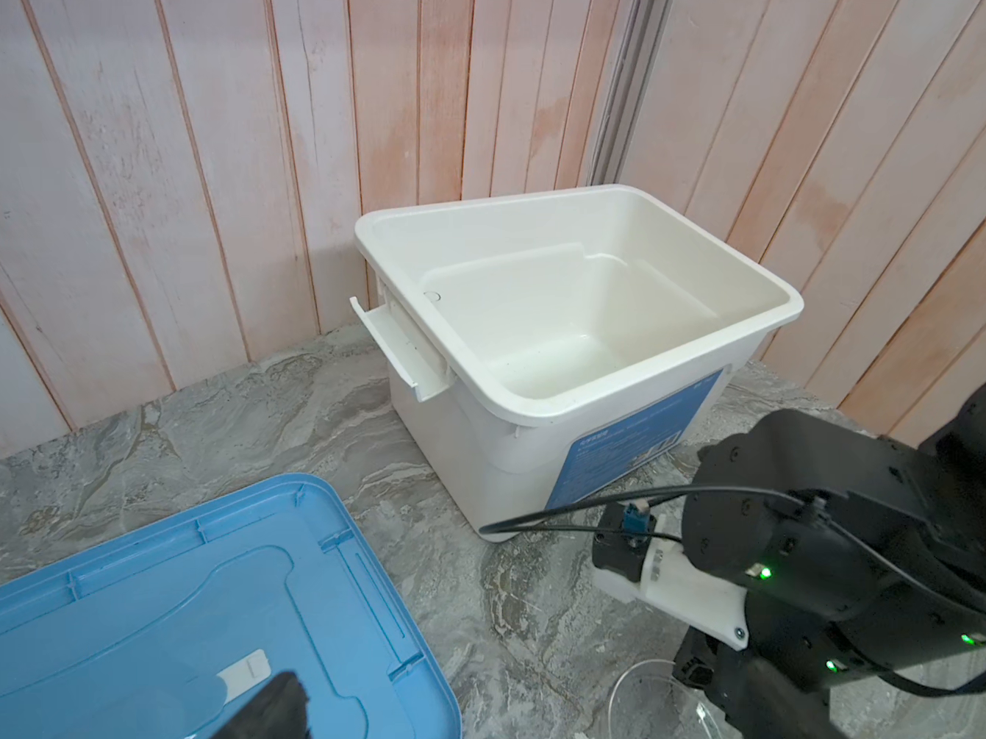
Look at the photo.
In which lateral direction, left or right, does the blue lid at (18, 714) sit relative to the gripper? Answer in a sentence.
With the gripper as reference, the blue lid at (18, 714) sits to the left.
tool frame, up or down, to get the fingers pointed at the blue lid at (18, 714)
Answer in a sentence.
For pointing at the blue lid at (18, 714), the required vertical shift in gripper coordinates is down.
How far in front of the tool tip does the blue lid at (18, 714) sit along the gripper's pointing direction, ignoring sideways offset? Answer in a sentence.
Depth-wise, along the approach, the blue lid at (18, 714) lies in front of the fingers by 11.7cm.
